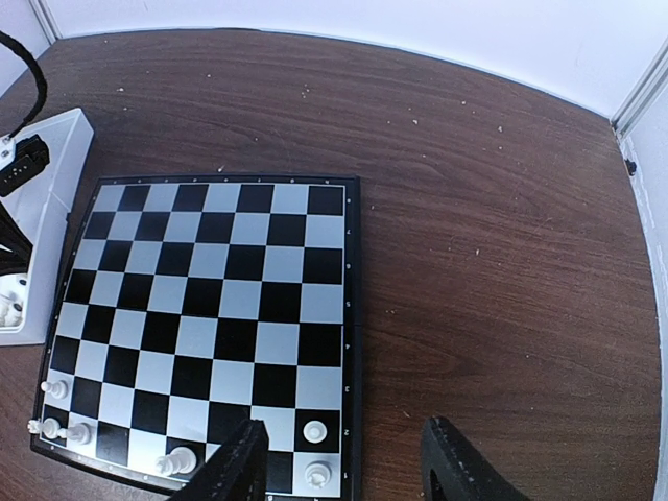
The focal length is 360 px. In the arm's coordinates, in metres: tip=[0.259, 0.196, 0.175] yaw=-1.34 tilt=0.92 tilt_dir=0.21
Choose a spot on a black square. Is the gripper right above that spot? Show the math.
Black square: at (275, 381)
Going straight down, the gripper lands at: (338, 431)
Error right in the picture ≈ -0.044 m
Error up in the picture ≈ 0.035 m
Picture right, in the arm's axes = (cos(yaw), sin(yaw)) = (cos(-1.34), sin(-1.34)) = (0.229, -0.973)
Picture up, in the arm's axes = (-sin(yaw), cos(yaw)) = (0.973, 0.229)
Move = error right · picture right + error up · picture up = -0.044 · (0.229, -0.973) + 0.035 · (0.973, 0.229) = (0.024, 0.051) m
New position = tip + move = (0.259, 0.196) + (0.024, 0.051) = (0.283, 0.247) m
Length of the move = √(0.024² + 0.051²) = 0.056 m
Lined up (within 0.02 m)? 0.056 ≥ 0.02, so no
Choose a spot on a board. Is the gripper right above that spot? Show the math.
Board: at (207, 310)
Going straight down, the gripper lands at: (338, 431)
Error right in the picture ≈ -0.101 m
Error up in the picture ≈ 0.086 m
Picture right, in the arm's axes = (cos(yaw), sin(yaw)) = (cos(-1.34), sin(-1.34)) = (0.229, -0.973)
Picture up, in the arm's axes = (-sin(yaw), cos(yaw)) = (0.973, 0.229)
Move = error right · picture right + error up · picture up = -0.101 · (0.229, -0.973) + 0.086 · (0.973, 0.229) = (0.061, 0.118) m
New position = tip + move = (0.259, 0.196) + (0.061, 0.118) = (0.320, 0.314) m
Length of the move = √(0.061² + 0.118²) = 0.133 m
Lined up (within 0.02 m)? 0.133 ≥ 0.02, so no
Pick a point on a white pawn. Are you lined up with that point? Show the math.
White pawn: at (182, 459)
Going straight down, the gripper lands at: (338, 431)
Error right in the picture ≈ -0.107 m
Error up in the picture ≈ -0.028 m
Picture right, in the arm's axes = (cos(yaw), sin(yaw)) = (cos(-1.34), sin(-1.34)) = (0.229, -0.973)
Picture up, in the arm's axes = (-sin(yaw), cos(yaw)) = (0.973, 0.229)
Move = error right · picture right + error up · picture up = -0.107 · (0.229, -0.973) + (-0.028) · (0.973, 0.229) = (-0.052, 0.098) m
New position = tip + move = (0.259, 0.196) + (-0.052, 0.098) = (0.207, 0.294) m
Length of the move = √((-0.052)² + 0.098²) = 0.111 m
Lined up (within 0.02 m)? 0.111 ≥ 0.02, so no
